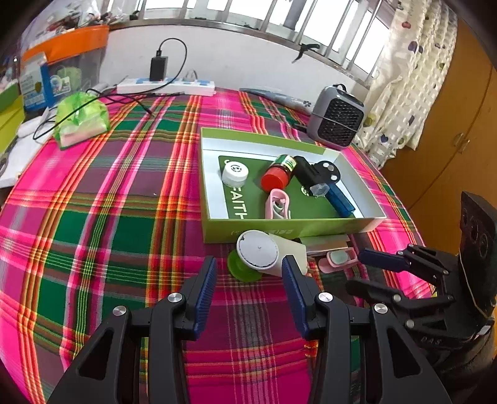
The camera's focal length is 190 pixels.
How far should the jaws open to grab the white lid located at (257, 250) in millimetres?
33 millimetres.
What's the depth of the green box located at (218, 143) in this frame in millimetres?
245 millimetres.
